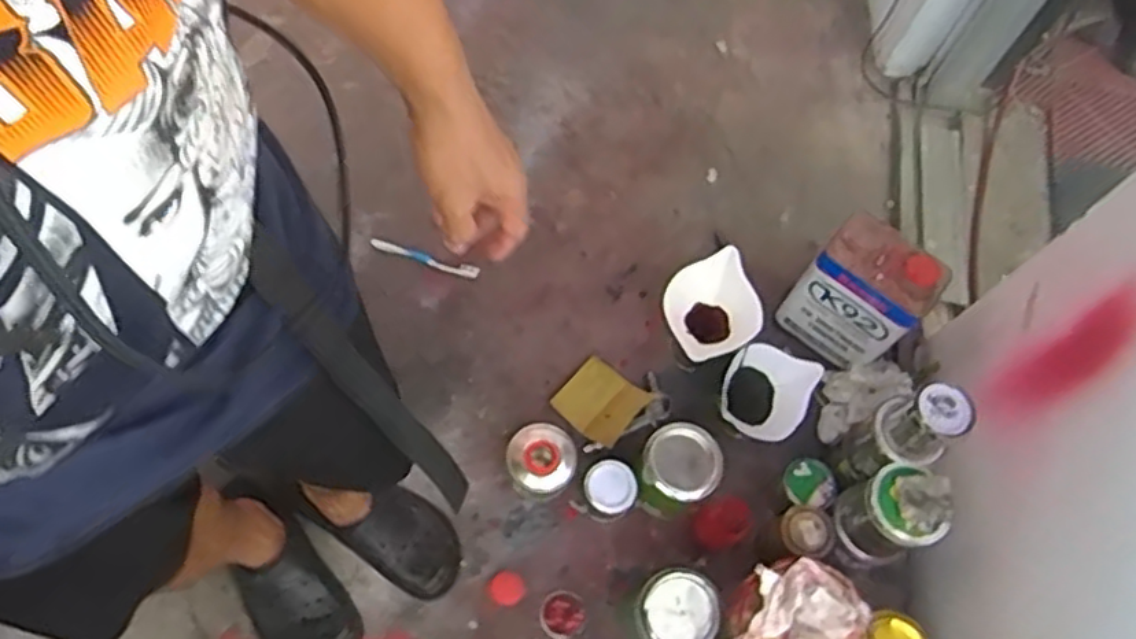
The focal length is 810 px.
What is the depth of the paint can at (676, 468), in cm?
117.6
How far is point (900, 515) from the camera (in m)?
1.01
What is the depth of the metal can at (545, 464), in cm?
121.6
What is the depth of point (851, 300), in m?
1.18
